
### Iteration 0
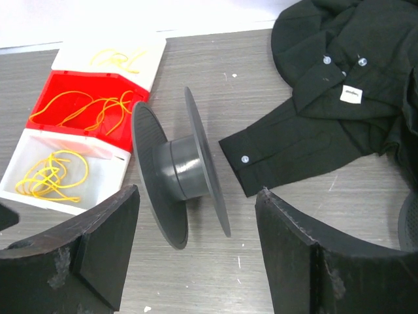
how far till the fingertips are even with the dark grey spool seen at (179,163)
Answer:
The dark grey spool seen at (179,163) is 13.0 cm ahead.

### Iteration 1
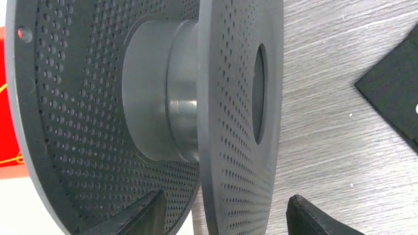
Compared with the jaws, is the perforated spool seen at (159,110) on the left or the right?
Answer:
I'm going with left.
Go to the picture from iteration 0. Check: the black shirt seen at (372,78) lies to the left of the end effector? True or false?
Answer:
False.

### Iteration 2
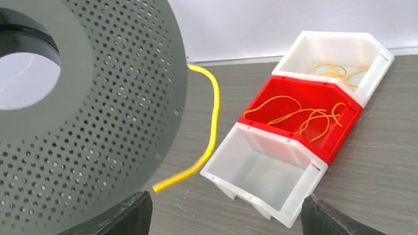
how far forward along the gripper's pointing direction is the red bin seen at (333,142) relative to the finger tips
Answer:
26.9 cm more.
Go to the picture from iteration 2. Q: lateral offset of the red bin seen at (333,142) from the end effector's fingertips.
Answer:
Roughly 17.0 cm right.
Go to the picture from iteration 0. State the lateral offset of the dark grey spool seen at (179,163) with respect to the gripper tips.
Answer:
2.2 cm left, more or less.
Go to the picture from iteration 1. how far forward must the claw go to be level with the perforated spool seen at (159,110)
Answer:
Around 2.9 cm forward.
